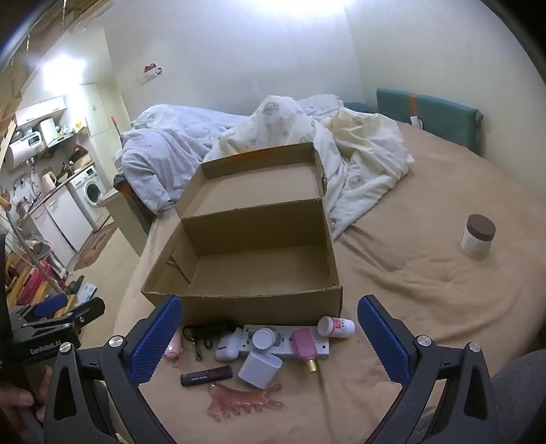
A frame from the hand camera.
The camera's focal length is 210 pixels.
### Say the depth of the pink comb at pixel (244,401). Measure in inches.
Around 8.2 in.

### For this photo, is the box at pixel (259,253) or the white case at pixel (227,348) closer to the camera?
The white case.

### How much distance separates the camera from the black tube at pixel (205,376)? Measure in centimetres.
Around 23.7 cm.

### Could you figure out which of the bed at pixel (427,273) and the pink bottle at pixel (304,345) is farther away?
The bed.

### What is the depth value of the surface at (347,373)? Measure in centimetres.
Around 21.1 cm.

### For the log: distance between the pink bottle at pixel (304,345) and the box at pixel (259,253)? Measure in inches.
Around 8.9 in.

